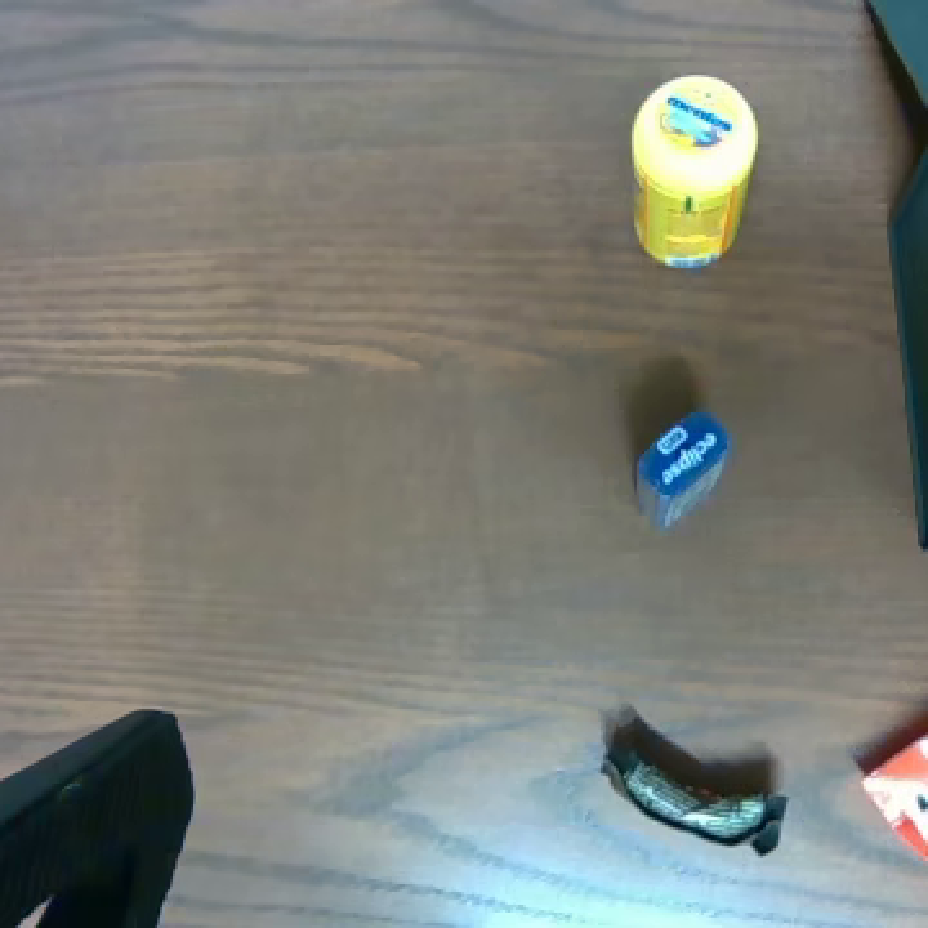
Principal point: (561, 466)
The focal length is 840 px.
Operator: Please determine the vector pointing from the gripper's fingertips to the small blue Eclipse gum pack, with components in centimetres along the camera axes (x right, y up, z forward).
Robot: (4.9, 3.2, 25.3)
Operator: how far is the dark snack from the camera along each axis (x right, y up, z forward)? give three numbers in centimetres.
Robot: (7.1, -15.1, 35.3)
